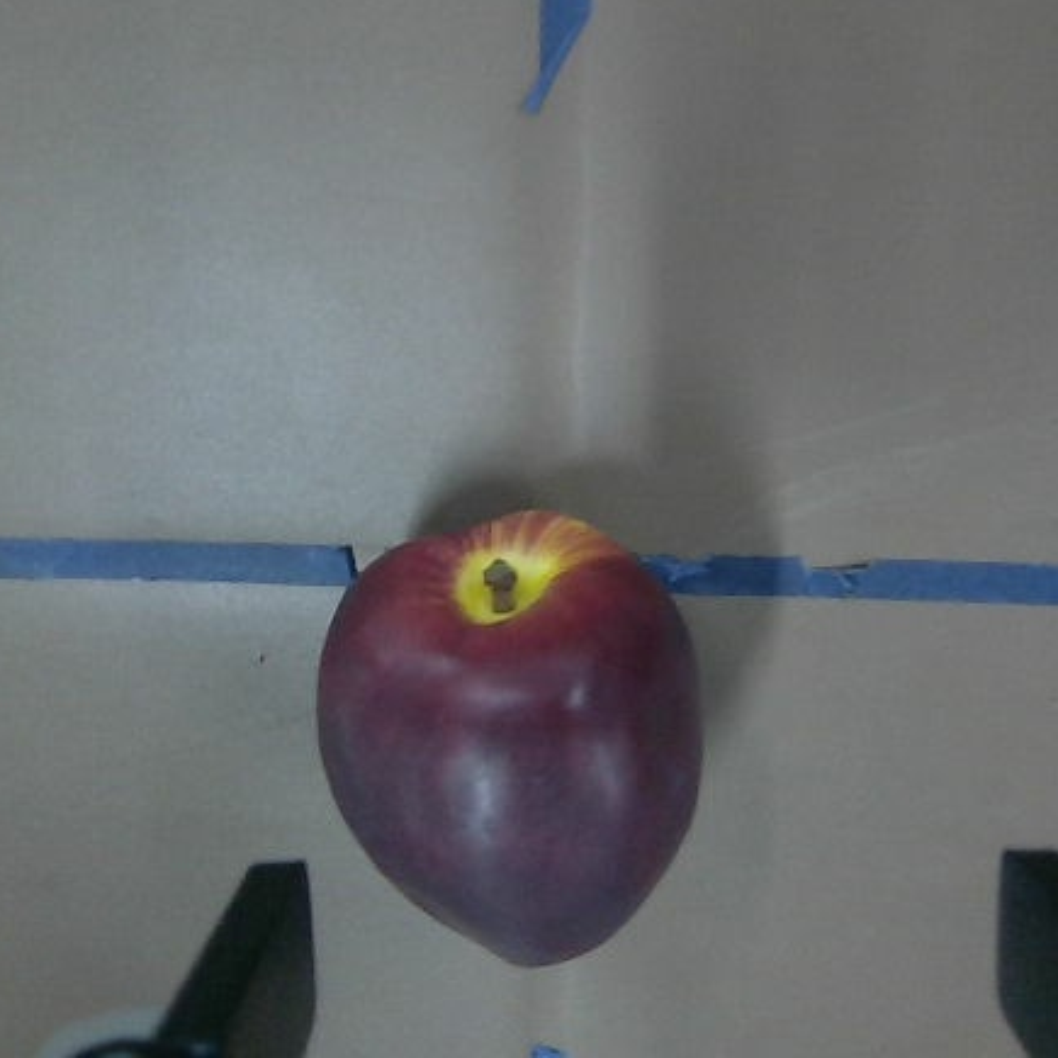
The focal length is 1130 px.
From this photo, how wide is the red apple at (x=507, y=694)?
Approx. 2.8 inches

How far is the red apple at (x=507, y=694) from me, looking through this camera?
Approx. 7.8 inches

